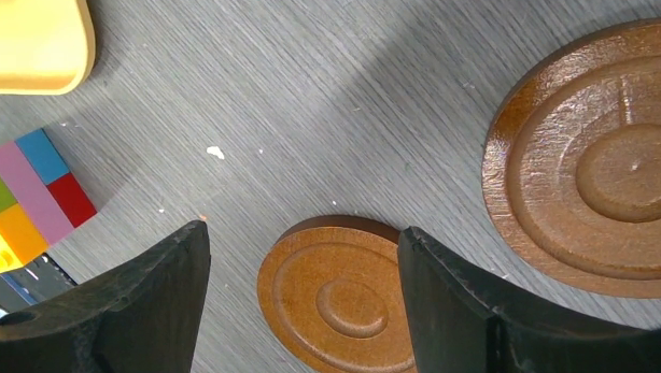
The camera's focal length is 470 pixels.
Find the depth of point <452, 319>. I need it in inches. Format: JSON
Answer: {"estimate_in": 3.8}
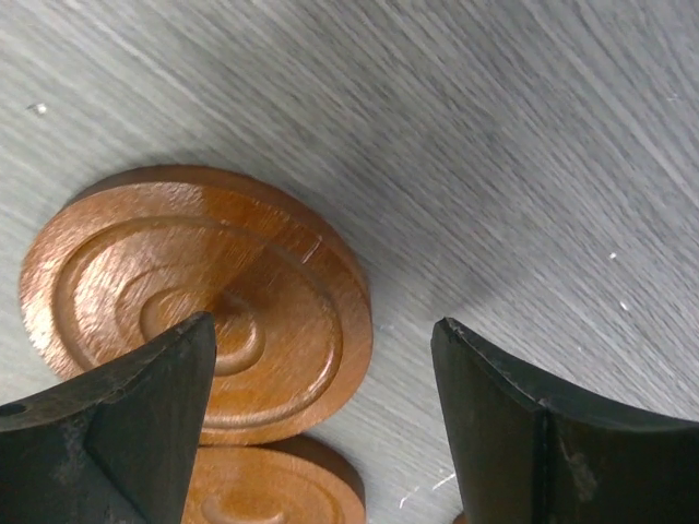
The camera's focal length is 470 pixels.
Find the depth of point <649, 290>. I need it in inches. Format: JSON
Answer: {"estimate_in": 5.9}
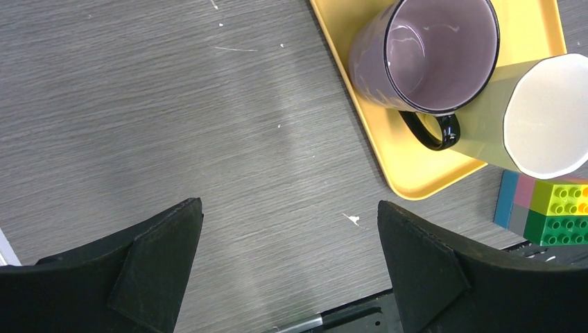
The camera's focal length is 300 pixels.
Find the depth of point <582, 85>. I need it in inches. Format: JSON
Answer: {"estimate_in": 7.8}
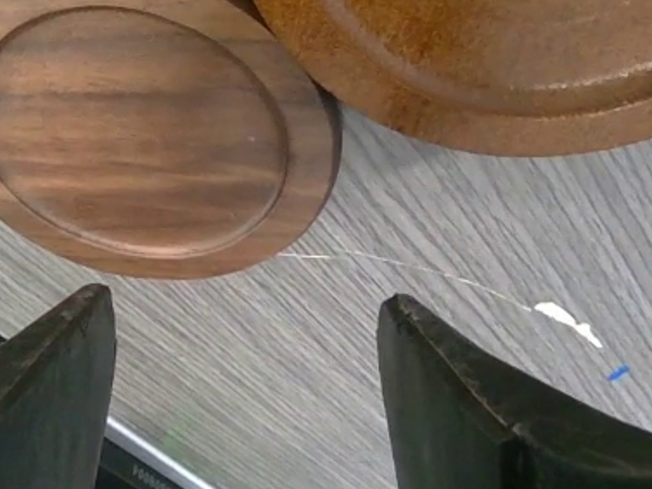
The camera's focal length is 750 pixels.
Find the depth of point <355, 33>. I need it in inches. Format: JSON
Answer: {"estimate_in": 5.2}
